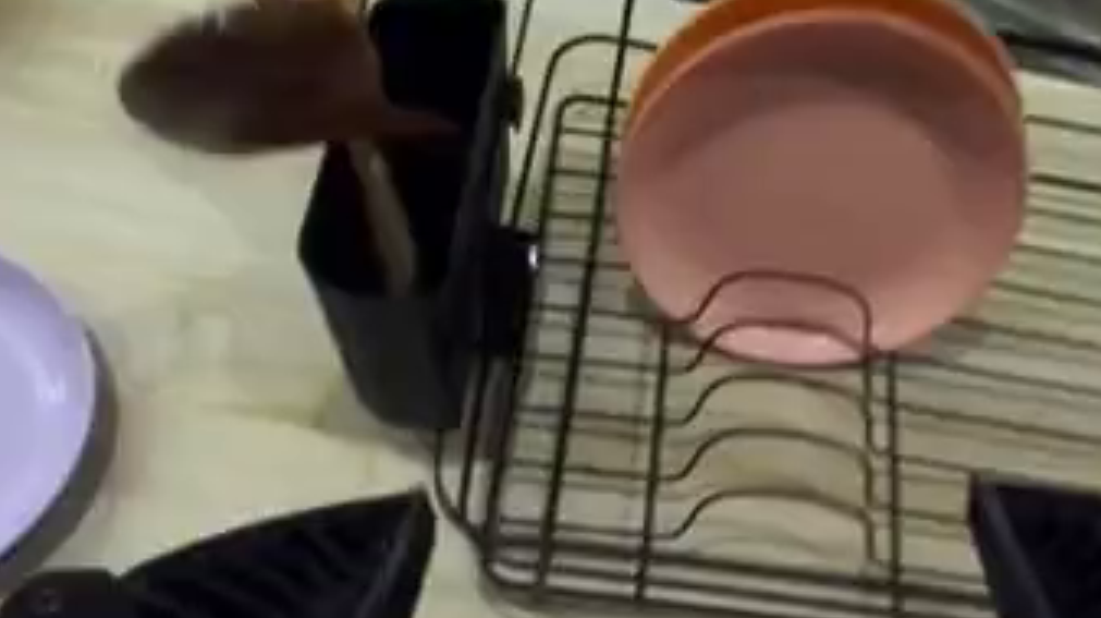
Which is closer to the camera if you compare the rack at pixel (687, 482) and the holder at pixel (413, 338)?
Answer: holder
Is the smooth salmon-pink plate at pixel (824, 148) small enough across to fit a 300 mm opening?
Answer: Yep
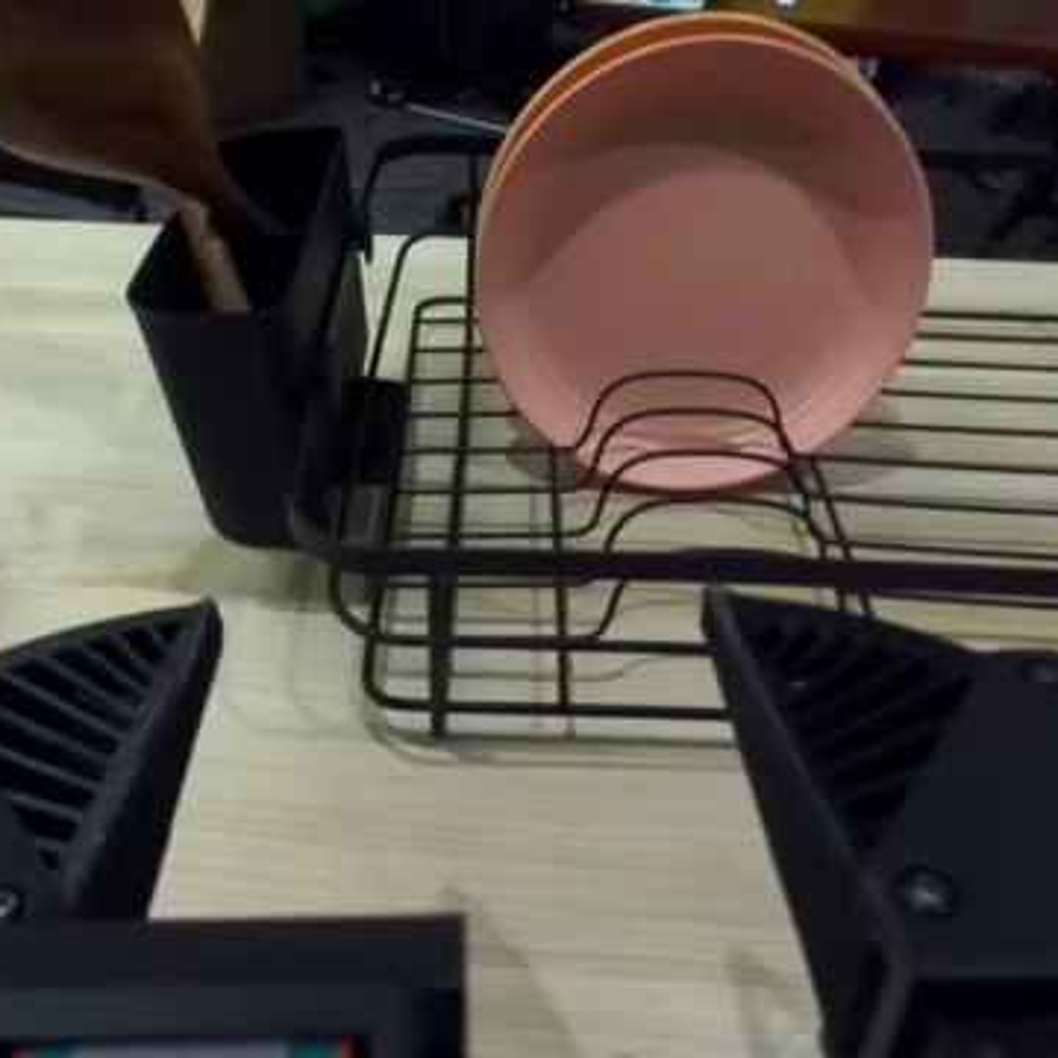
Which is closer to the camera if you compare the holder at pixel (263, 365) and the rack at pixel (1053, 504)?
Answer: holder
